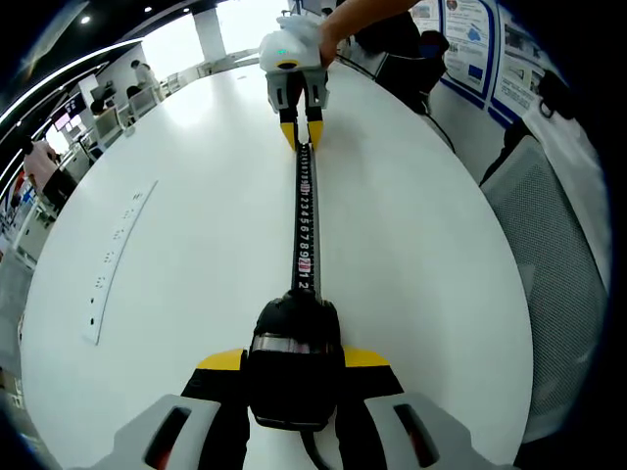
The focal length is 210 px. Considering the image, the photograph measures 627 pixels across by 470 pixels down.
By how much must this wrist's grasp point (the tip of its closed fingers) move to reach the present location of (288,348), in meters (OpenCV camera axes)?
(-0.009, -0.016, -0.034)

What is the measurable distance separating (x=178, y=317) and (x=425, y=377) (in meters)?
0.243

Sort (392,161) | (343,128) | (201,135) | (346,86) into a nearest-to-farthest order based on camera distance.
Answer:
(392,161), (343,128), (201,135), (346,86)

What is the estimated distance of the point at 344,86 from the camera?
53.3 cm

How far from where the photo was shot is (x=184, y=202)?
26.6 cm

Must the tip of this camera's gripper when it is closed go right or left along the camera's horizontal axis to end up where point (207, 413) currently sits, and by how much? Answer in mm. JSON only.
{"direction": "left", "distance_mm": 34}

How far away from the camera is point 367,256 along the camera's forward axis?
20.1 centimetres

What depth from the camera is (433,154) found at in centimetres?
29.8

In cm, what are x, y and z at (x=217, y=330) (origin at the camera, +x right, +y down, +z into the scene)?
(-7.7, 7.6, 17.1)

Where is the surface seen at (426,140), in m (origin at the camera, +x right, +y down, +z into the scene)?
(0.258, -0.222, 0.325)

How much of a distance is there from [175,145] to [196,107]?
1.067 ft

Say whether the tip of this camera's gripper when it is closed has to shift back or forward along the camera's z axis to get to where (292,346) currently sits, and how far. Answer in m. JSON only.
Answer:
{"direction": "back", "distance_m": 0.033}

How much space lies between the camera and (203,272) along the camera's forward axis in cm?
20.3

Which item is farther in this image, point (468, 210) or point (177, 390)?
point (468, 210)

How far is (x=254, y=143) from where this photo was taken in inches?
13.09

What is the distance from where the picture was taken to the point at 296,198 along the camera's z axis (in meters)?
0.233

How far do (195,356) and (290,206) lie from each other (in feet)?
0.635

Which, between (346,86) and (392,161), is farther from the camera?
(346,86)

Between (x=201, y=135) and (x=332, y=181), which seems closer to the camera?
(x=332, y=181)

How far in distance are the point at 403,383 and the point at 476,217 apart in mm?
246

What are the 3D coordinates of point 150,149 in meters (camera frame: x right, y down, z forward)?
(-0.409, -0.271, 0.409)

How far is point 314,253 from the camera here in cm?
19.8

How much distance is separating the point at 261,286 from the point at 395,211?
0.175m

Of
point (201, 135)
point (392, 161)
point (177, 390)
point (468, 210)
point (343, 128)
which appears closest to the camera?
point (177, 390)

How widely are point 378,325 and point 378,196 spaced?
0.516 feet

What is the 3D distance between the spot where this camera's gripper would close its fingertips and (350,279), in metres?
0.090

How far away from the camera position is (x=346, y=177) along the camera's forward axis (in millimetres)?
264
